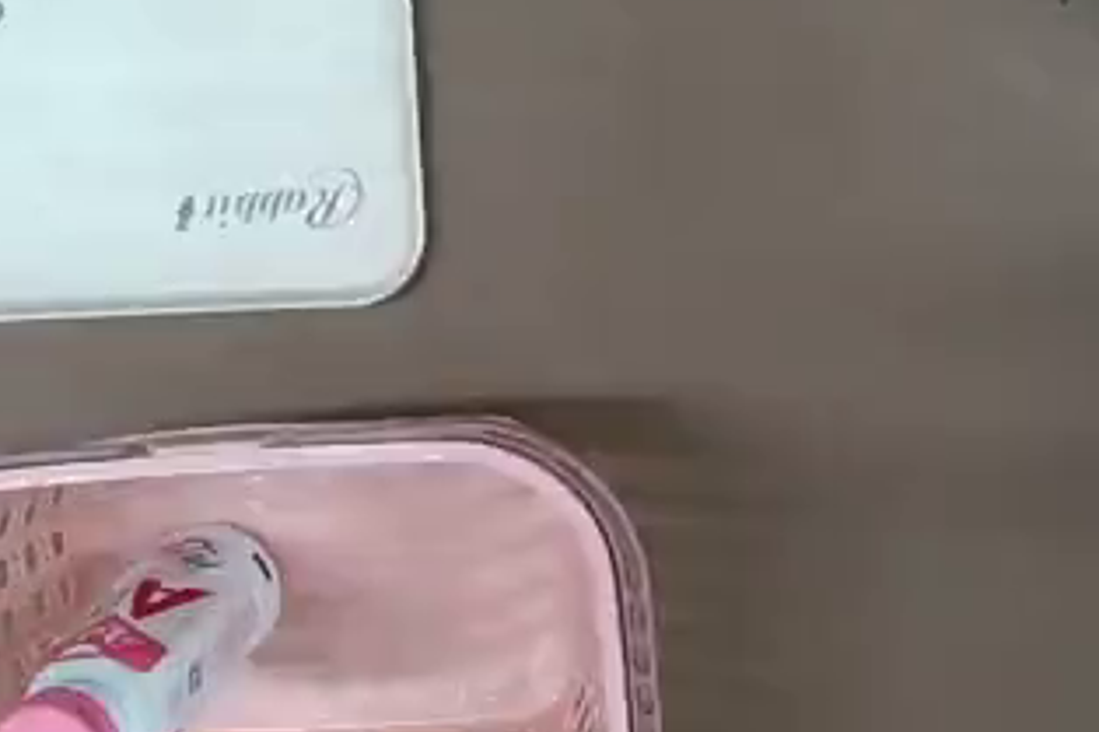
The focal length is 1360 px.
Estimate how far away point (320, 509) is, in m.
0.639
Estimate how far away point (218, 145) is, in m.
0.619
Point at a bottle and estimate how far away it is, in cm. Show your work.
Position in the image: (190, 611)
Opposite edges: (87, 625), (190, 720)
Apparent size = sqrt((190 - 87)^2 + (720 - 625)^2) = 140 px
Physical size ≈ 5.3 cm
Depth = focal length * physical size / apparent size = 1360 * 5.3 / 140 = 51.5 cm
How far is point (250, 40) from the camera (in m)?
0.611
